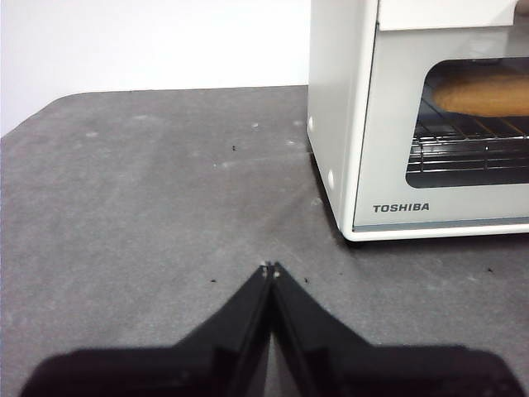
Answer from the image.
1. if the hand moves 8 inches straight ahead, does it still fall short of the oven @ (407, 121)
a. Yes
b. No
b
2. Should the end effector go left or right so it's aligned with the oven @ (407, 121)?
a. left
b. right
b
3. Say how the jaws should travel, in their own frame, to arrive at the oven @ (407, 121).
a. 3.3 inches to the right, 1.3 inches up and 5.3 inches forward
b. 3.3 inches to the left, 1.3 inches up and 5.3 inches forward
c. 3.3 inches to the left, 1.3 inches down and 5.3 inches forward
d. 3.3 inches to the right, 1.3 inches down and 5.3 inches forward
a
